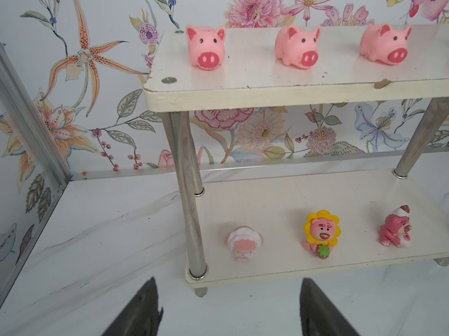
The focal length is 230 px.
For an observer way out past the pink pig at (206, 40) and the whitish round-headed figurine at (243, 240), facing the camera, which would be the background object, the pink pig or the whitish round-headed figurine?
Options: the whitish round-headed figurine | the pink pig
the pink pig

Which side of the photo, bottom or top, should a crop start from so that the whitish round-headed figurine disappears before the pink pig?
Options: bottom | top
bottom

Assuming identical actual sizes, which would cover fewer pixels: the pink pig or the whitish round-headed figurine?
Options: the pink pig | the whitish round-headed figurine
the whitish round-headed figurine

